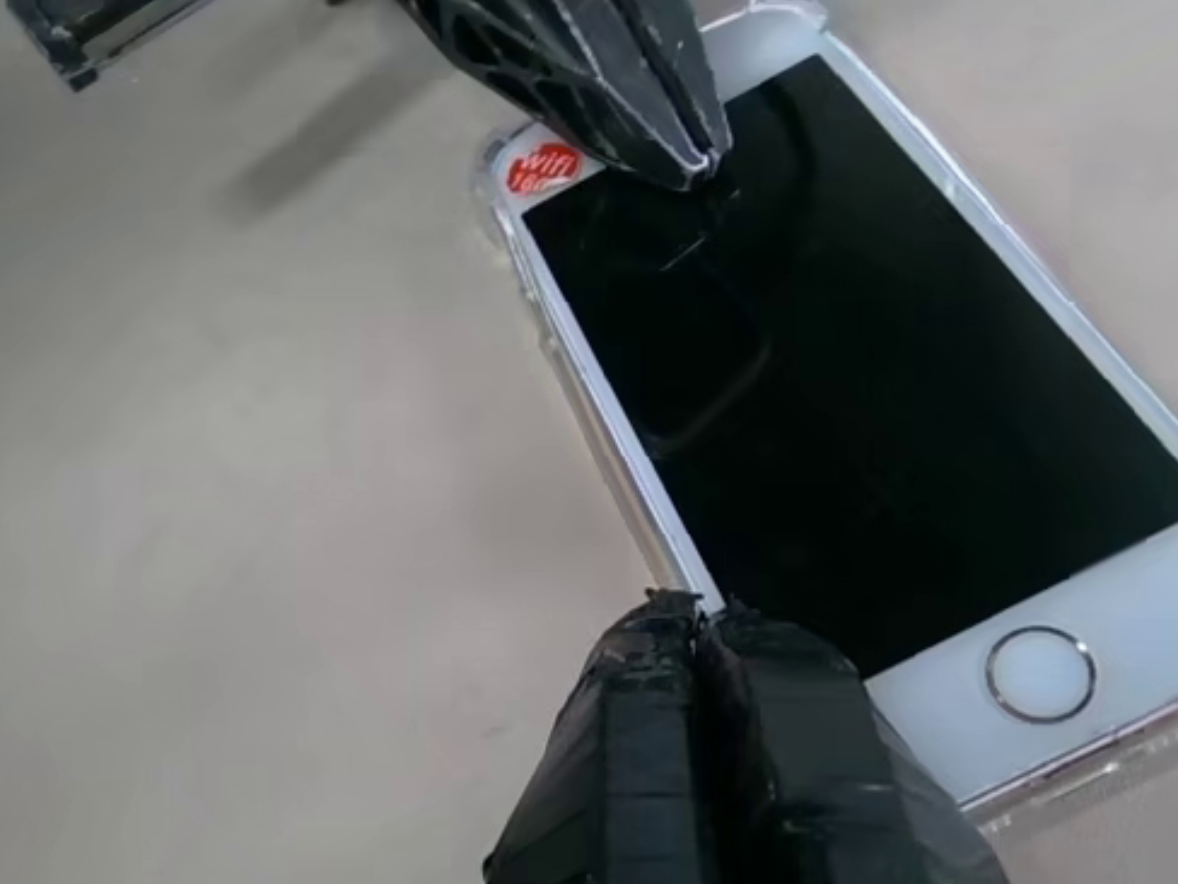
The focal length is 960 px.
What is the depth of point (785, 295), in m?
0.13
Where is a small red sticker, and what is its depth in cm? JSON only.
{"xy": [553, 163], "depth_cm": 14.9}
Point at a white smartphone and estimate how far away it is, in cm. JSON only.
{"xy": [860, 426], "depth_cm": 11.9}
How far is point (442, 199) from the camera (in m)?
0.16
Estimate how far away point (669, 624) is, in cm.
9.2
